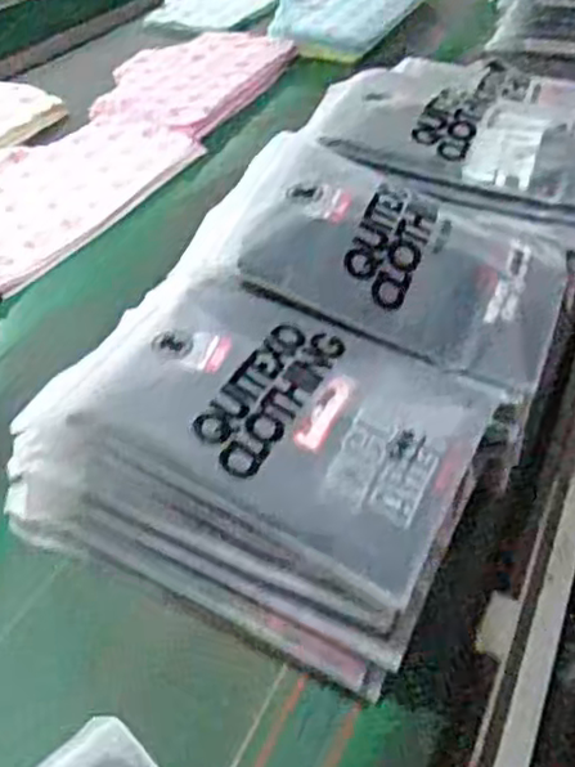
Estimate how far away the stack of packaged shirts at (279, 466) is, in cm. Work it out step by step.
Edge pixels: (23, 408), (427, 597)
Real size ≈ 39.7 cm
Apparent size = √((427 − 23)² + (597 − 408)²) = 446 px
Focal length ≈ 820 px
Depth = focal length × real size ÷ apparent size = 820 × 39.7 ÷ 446 = 73.0 cm
